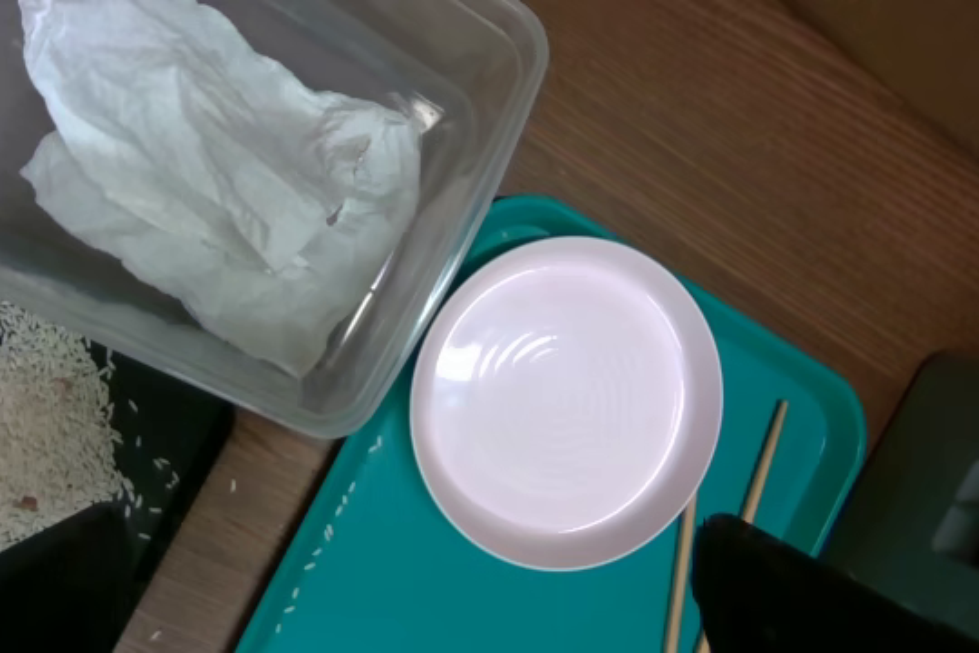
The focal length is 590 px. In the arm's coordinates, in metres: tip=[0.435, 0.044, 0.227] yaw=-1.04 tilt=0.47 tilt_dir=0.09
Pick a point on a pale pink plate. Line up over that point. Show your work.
Pale pink plate: pixel (568, 405)
Spot straight below the gripper: (337, 404)
Error right in the picture ≈ 0.143 m
Error up in the picture ≈ -0.019 m
Picture right, in the arm's axes = (cos(yaw), sin(yaw)) = (cos(-1.04), sin(-1.04)) = (0.506, -0.862)
Picture up, in the arm's axes = (-sin(yaw), cos(yaw)) = (0.862, 0.506)
Move = error right · picture right + error up · picture up = 0.143 · (0.506, -0.862) + (-0.019) · (0.862, 0.506) = (0.056, -0.133) m
New position = tip + move = (0.435, 0.044) + (0.056, -0.133) = (0.491, -0.089) m
Length of the move = √(0.056² + (-0.133)²) = 0.144 m
Lined up before moving (within 0.02 m)? 0.144 ≥ 0.02, so no
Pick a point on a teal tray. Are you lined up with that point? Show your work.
Teal tray: pixel (387, 586)
Spot straight below the gripper: (337, 404)
Error right in the picture ≈ 0.037 m
Error up in the picture ≈ -0.121 m
Picture right, in the arm's axes = (cos(yaw), sin(yaw)) = (cos(-1.04), sin(-1.04)) = (0.506, -0.862)
Picture up, in the arm's axes = (-sin(yaw), cos(yaw)) = (0.862, 0.506)
Move = error right · picture right + error up · picture up = 0.037 · (0.506, -0.862) + (-0.121) · (0.862, 0.506) = (-0.086, -0.093) m
New position = tip + move = (0.435, 0.044) + (-0.086, -0.093) = (0.349, -0.049) m
Length of the move = √((-0.086)² + (-0.093)²) = 0.127 m
Lined up (within 0.02 m)? 0.127 ≥ 0.02, so no
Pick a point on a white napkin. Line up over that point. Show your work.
White napkin: pixel (229, 175)
Spot straight below the gripper: (337, 404)
Error right in the picture ≈ -0.043 m
Error up in the picture ≈ 0.093 m
Picture right, in the arm's axes = (cos(yaw), sin(yaw)) = (cos(-1.04), sin(-1.04)) = (0.506, -0.862)
Picture up, in the arm's axes = (-sin(yaw), cos(yaw)) = (0.862, 0.506)
Move = error right · picture right + error up · picture up = -0.043 · (0.506, -0.862) + 0.093 · (0.862, 0.506) = (0.058, 0.084) m
New position = tip + move = (0.435, 0.044) + (0.058, 0.084) = (0.493, 0.128) m
Length of the move = √(0.058² + 0.084²) = 0.102 m
Lined up before moving (within 0.02 m)? 0.102 ≥ 0.02, so no
